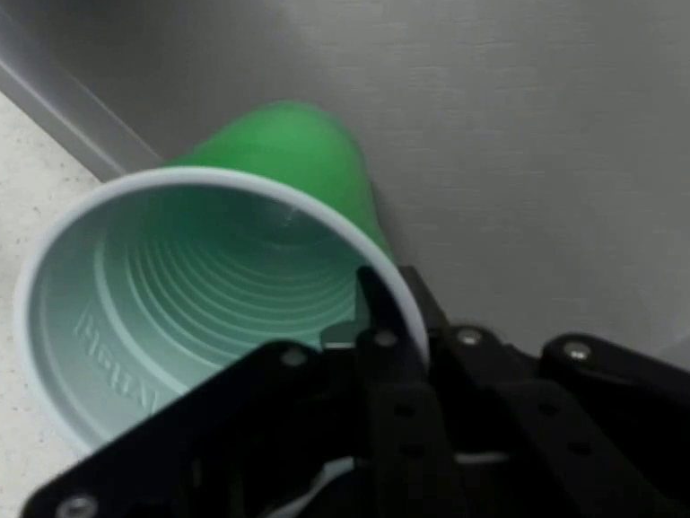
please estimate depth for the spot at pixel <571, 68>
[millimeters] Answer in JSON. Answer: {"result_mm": 259}
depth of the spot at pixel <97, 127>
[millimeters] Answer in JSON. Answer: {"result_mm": 269}
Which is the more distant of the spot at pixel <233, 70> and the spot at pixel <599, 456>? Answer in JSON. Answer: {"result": "spot at pixel <233, 70>"}
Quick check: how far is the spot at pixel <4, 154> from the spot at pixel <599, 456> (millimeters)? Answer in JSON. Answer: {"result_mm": 282}
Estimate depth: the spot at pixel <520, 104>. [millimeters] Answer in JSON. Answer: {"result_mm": 265}
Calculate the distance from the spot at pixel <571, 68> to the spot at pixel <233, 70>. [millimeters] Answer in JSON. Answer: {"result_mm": 131}
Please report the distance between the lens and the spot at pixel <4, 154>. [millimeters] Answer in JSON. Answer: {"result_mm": 286}
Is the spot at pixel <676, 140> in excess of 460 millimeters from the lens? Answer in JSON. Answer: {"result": false}
